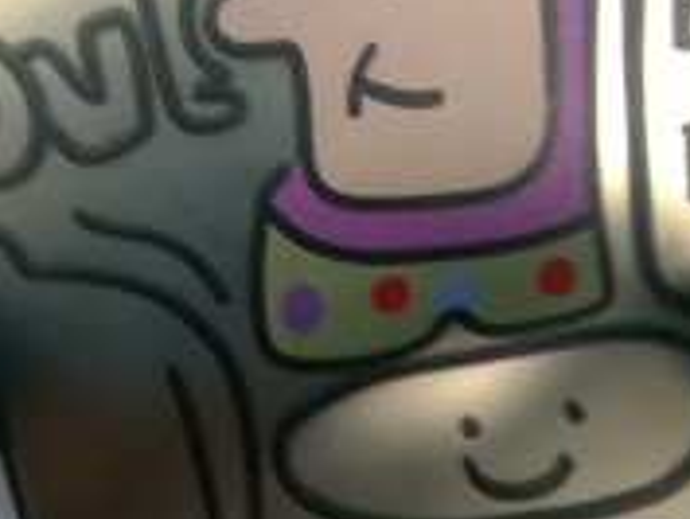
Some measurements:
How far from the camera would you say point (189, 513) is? About 7.5 centimetres
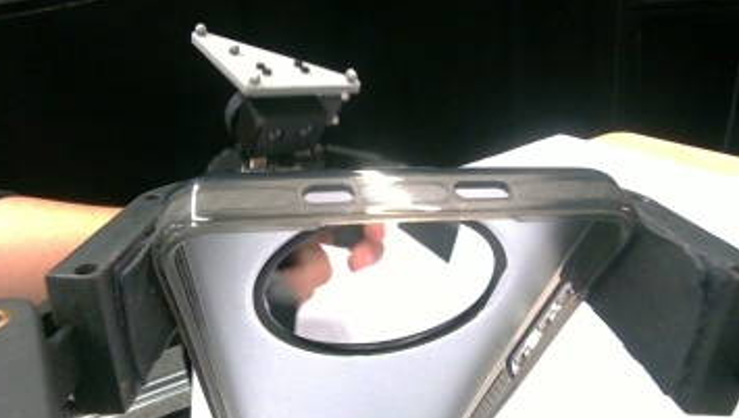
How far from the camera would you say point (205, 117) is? About 100.5 centimetres
